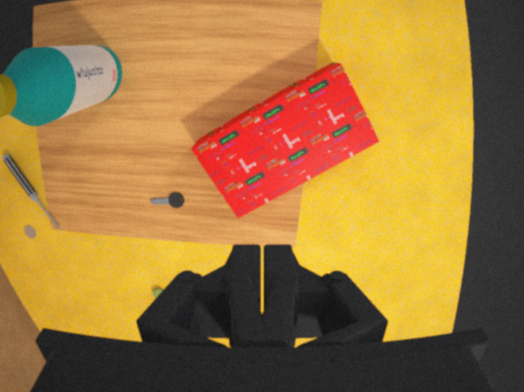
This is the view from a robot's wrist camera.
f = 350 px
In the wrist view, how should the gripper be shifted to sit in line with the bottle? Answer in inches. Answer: Left by 6.2 in / up by 2.5 in
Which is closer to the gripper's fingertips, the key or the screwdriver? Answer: The key
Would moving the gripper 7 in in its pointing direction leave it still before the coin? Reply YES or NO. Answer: YES
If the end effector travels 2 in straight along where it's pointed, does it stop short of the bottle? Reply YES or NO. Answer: YES
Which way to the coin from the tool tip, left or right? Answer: Left
